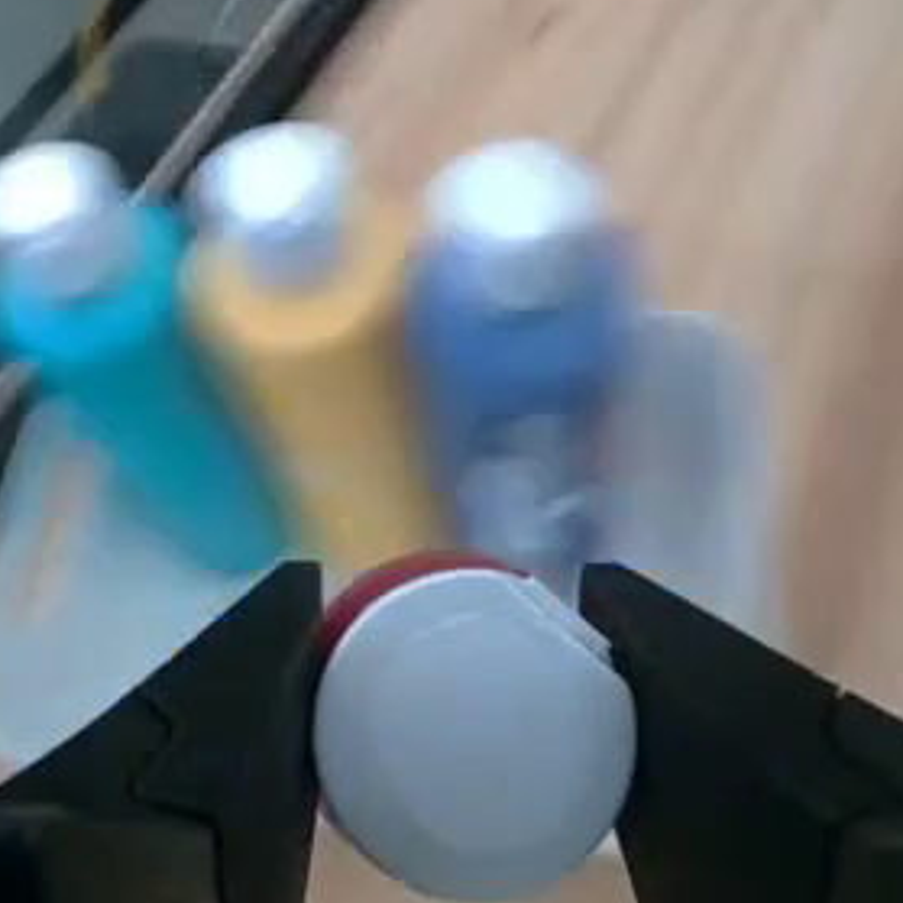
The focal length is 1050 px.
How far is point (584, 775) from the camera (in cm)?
8.4
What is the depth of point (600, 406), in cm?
22.9
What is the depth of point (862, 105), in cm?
41.0
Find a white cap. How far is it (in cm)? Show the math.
Position in the image: (46, 202)
Edge pixels: (20, 269), (97, 149)
Apparent size = sqrt((97 - 20)**2 + (269 - 149)**2) = 143 px
Physical size ~ 3.1 cm
Distance from the camera = focal length * physical size / apparent size = 1050 * 3.1 / 143 = 22.8 cm
